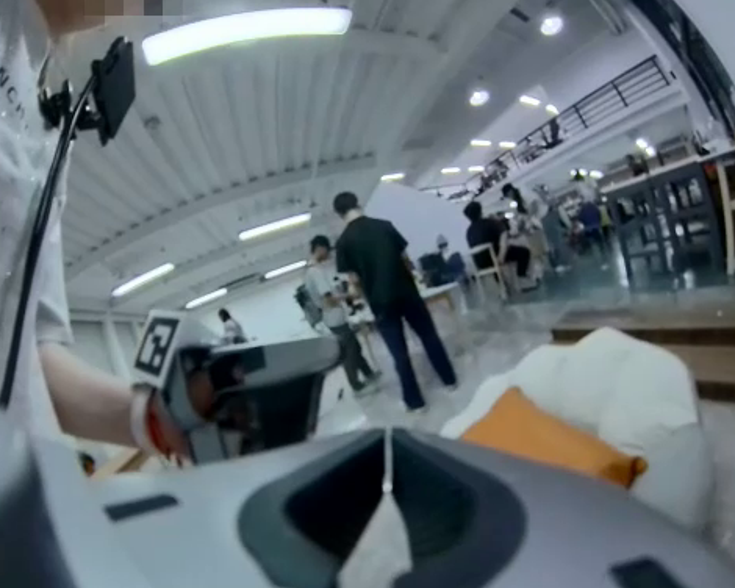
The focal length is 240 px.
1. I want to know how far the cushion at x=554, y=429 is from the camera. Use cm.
~38.0 centimetres
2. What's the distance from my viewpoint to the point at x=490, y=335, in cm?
~237.8 centimetres
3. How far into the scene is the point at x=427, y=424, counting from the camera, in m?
~1.352 metres
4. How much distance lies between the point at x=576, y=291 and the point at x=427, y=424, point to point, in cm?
~179.1 centimetres
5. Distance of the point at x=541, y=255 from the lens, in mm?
~2617 millimetres
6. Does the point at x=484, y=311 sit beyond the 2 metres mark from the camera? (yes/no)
yes
